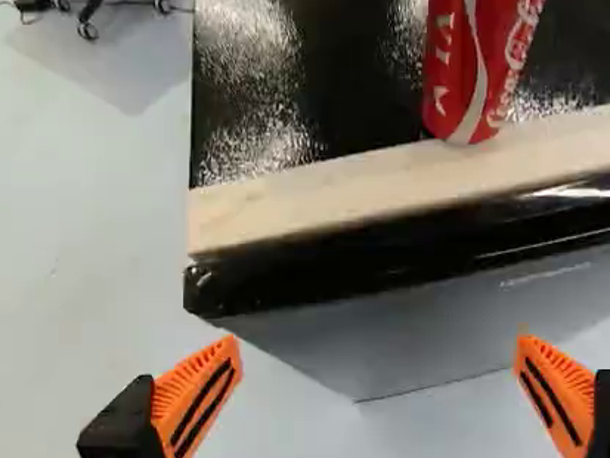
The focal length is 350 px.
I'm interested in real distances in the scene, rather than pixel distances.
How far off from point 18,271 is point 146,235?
17.50 inches

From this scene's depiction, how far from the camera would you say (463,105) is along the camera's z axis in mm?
202

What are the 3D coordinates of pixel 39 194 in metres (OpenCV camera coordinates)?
(-0.961, -0.117, 1.535)

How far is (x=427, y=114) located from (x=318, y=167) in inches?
3.17

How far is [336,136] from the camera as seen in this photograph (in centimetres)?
25.3

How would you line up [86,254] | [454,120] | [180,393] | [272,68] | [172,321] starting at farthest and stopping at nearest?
[86,254] → [172,321] → [272,68] → [454,120] → [180,393]

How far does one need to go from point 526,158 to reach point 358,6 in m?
0.209

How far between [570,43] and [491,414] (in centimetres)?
83.3

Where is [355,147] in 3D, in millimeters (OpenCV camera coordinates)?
(35, -55, 245)

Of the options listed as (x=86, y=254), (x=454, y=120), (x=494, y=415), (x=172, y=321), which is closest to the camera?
(x=454, y=120)

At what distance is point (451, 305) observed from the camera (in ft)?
0.854

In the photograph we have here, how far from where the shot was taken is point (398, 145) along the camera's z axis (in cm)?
23.7

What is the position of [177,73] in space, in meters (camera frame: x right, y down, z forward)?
(-0.523, -0.660, 1.734)

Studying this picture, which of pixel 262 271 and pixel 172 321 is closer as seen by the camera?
pixel 262 271

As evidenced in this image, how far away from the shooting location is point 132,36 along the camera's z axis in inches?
77.00

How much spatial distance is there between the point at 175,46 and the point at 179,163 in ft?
2.332

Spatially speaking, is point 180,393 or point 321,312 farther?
point 321,312

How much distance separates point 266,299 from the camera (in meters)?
0.219

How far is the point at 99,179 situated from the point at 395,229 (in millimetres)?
1524

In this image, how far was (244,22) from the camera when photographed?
13.44 inches

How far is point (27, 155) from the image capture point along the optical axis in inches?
65.68

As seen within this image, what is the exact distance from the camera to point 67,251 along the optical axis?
1359mm

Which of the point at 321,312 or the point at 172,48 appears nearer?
the point at 321,312
